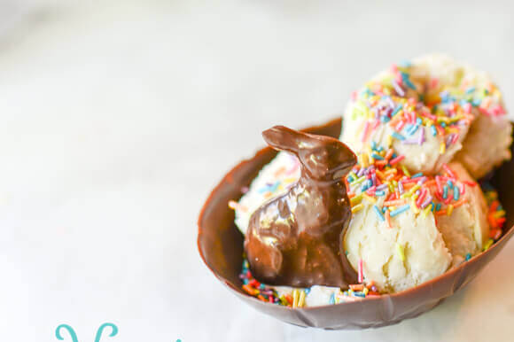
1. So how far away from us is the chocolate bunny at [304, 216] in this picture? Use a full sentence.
In camera coordinates, the chocolate bunny at [304, 216] has a depth of 40.4 cm.
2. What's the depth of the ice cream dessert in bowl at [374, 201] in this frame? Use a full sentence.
The ice cream dessert in bowl at [374, 201] lies at roughly 41.0 cm from the camera.
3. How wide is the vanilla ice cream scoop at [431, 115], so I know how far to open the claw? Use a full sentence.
The breadth of the vanilla ice cream scoop at [431, 115] is about 6.0 cm.
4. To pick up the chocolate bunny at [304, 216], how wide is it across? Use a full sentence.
The real width of the chocolate bunny at [304, 216] is roughly 3.1 cm.
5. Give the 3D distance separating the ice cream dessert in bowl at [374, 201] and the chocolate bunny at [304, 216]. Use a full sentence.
Between the ice cream dessert in bowl at [374, 201] and the chocolate bunny at [304, 216], the distance is 2.4 cm.
